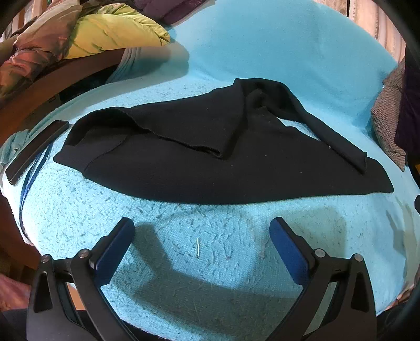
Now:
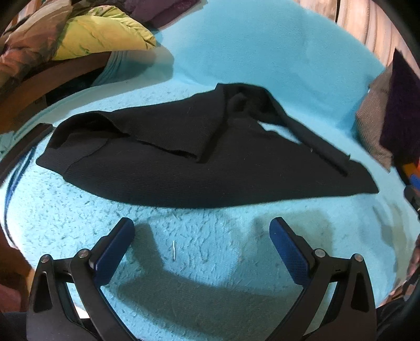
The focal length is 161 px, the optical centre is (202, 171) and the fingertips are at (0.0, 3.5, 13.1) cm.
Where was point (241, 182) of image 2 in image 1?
[263, 179]
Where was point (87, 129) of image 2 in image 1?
[106, 125]
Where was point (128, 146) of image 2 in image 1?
[149, 142]
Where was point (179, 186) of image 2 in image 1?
[203, 182]
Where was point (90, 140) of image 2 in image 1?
[109, 137]
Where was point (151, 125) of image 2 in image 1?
[172, 121]
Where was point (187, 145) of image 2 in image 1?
[209, 141]
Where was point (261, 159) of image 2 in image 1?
[282, 156]
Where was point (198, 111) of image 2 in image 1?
[218, 108]
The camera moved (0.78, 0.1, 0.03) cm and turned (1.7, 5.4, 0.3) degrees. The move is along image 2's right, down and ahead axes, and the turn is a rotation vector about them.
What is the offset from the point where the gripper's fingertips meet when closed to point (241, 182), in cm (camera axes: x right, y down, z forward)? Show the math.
Match in image 1: (263, 179)
Lens distortion: small
Without the rotation = (263, 179) rotated by (-1.7, -5.4, -0.3) degrees = (246, 183)
Parallax in x = 246 − 241 = 5 px, too small to triangulate
Depth ≈ 15.8 cm
Right of the camera = (x − centre x) × depth ÷ focal length = (241 − 202) × 15.8 ÷ 161 = 3.8 cm
Down from the camera = (y − centre y) × depth ÷ focal length = (182 − 171) × 15.8 ÷ 161 = 1.1 cm
From the fingertips = (right, down, depth) − fingertips = (3.8, 1.1, 15.8) − (0.0, 3.5, 13.1) = (3.8, -2.4, 2.7) cm
Between the fingers? no
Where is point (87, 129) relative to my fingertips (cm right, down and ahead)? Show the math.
Match in image 1: (106, 125)
Lens distortion: too large to triangulate
Depth ≈ 16.2 cm
Right of the camera ≈ -14.8 cm
Down from the camera ≈ -5.4 cm
From the fingertips = (right, down, depth) − fingertips = (-14.8, -5.4, 16.2) − (0.0, 3.5, 13.1) = (-14.8, -8.9, 3.1) cm
Between the fingers? no
